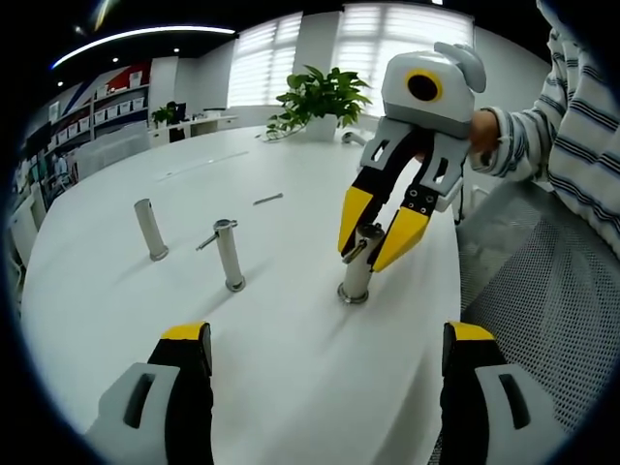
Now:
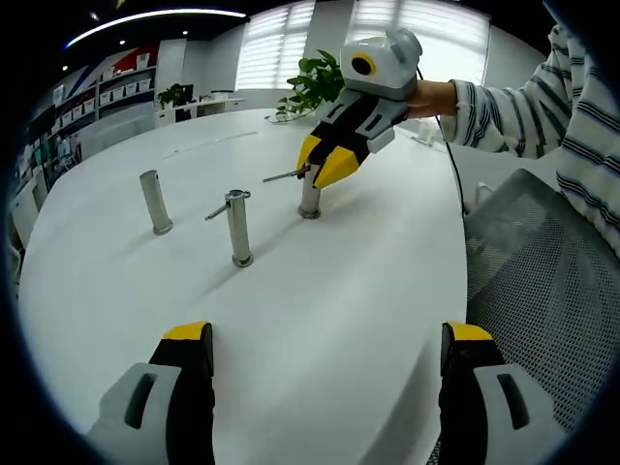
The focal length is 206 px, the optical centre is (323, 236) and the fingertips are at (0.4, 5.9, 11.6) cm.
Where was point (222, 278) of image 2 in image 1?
[216, 302]
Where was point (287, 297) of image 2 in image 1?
[279, 318]
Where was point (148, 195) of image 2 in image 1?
[143, 223]
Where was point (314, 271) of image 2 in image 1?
[305, 291]
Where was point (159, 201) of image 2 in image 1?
[154, 229]
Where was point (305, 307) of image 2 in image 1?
[297, 326]
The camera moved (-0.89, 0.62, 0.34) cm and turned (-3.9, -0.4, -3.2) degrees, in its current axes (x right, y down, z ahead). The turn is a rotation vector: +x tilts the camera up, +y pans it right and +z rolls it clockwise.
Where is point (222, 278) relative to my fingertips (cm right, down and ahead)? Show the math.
In image 1: (216, 302)
Lens distortion: too large to triangulate
Depth by eye ≈ 14.8 cm
Right of the camera ≈ -8.1 cm
Down from the camera ≈ 3.3 cm
From the fingertips = (right, down, depth) - fingertips = (-8.1, 3.3, 14.8) - (0.4, 5.9, 11.6) = (-8.5, -2.6, 3.2) cm
Would the fingertips close on that exact spot? no
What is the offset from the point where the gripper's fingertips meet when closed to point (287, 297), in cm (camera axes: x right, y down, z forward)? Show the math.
In image 1: (279, 318)
Lens distortion: too large to triangulate
Depth by eye ≈ 14.7 cm
Right of the camera ≈ -2.7 cm
Down from the camera ≈ 4.5 cm
From the fingertips = (right, down, depth) - fingertips = (-2.7, 4.5, 14.7) - (0.4, 5.9, 11.6) = (-3.1, -1.4, 3.1) cm
Would the fingertips close on that exact spot? no
